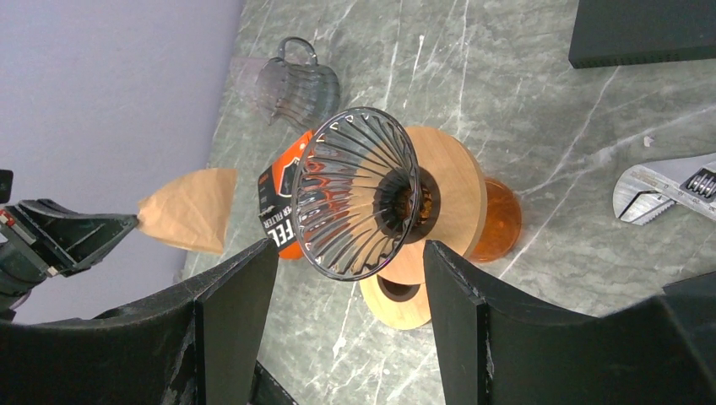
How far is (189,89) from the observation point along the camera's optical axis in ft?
2.533

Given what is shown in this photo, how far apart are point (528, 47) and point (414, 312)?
0.301 meters

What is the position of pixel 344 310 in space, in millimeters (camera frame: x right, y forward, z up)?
(-27, 499, -150)

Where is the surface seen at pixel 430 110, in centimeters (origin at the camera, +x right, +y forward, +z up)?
(7.9, 44.2, 10.8)

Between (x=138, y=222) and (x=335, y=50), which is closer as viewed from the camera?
(x=138, y=222)

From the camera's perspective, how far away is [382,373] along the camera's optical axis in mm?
447

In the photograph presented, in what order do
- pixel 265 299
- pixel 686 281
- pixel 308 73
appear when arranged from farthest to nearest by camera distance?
pixel 308 73
pixel 686 281
pixel 265 299

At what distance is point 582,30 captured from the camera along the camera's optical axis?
0.316 metres

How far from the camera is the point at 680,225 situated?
0.280 m

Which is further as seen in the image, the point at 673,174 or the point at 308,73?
the point at 308,73

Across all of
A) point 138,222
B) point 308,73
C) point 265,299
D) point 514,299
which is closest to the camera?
point 514,299

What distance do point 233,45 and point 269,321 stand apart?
0.600 m

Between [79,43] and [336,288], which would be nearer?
[336,288]

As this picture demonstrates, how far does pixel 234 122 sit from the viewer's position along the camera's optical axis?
0.755 m

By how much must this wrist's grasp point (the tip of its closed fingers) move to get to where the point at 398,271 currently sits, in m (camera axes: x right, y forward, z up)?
(0.032, 0.128, -0.035)

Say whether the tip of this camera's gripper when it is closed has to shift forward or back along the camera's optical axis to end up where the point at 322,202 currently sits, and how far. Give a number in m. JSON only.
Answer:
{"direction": "forward", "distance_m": 0.114}

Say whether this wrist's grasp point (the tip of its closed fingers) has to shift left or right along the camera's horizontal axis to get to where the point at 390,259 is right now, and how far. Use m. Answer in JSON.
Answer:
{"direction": "right", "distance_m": 0.020}

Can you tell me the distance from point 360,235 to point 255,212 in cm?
45.5

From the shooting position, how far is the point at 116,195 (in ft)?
2.375

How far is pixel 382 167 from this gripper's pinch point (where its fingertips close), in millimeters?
126

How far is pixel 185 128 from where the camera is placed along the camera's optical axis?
30.87 inches

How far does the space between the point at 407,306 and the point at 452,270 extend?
0.315 metres

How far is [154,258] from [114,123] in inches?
11.97

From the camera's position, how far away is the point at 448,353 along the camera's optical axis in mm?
107

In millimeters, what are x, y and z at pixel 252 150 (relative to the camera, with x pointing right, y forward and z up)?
(-214, 697, 96)

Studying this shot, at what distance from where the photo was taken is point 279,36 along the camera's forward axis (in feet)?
2.209

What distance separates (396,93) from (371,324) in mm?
301
